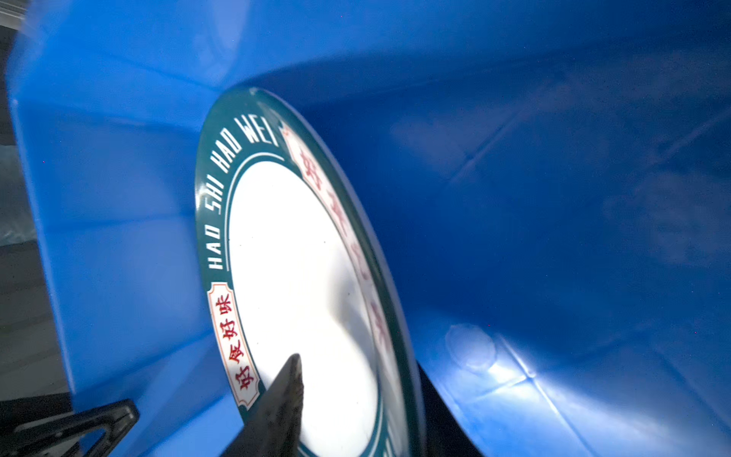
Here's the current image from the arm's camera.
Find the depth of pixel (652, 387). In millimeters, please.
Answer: Its depth is about 79mm.
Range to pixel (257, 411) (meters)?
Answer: Roughly 0.065m from the viewpoint.
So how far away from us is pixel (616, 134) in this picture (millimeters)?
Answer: It's about 74mm away.
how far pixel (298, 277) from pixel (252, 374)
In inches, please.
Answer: About 3.9in, straight-line.
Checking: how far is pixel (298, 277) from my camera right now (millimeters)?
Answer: 134mm or so.
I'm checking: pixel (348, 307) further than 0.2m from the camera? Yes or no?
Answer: no
